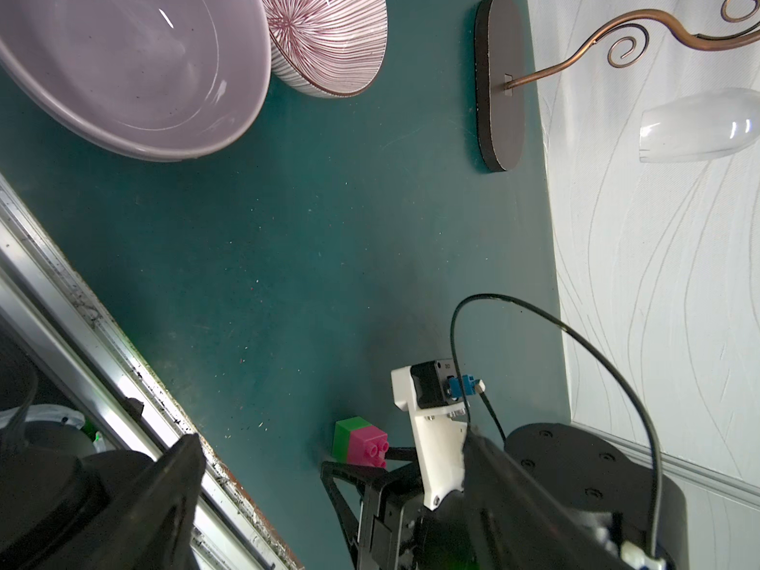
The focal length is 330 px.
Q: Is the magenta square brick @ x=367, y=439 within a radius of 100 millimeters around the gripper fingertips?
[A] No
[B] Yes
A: A
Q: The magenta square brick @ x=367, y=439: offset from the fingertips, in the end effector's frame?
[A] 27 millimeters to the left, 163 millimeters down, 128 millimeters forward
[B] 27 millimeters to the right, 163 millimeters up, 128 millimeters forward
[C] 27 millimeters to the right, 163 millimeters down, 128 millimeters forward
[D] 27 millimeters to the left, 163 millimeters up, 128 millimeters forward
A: C
